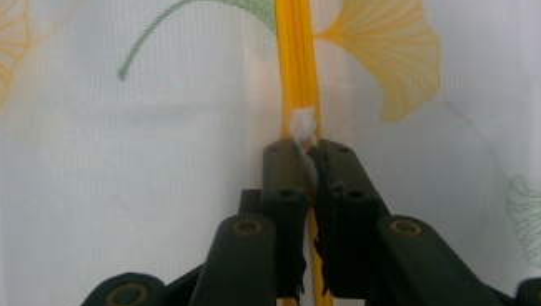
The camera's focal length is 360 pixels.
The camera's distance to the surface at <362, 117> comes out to eleven centimetres.
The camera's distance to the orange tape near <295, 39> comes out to eleven centimetres.
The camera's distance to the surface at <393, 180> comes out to eleven centimetres.
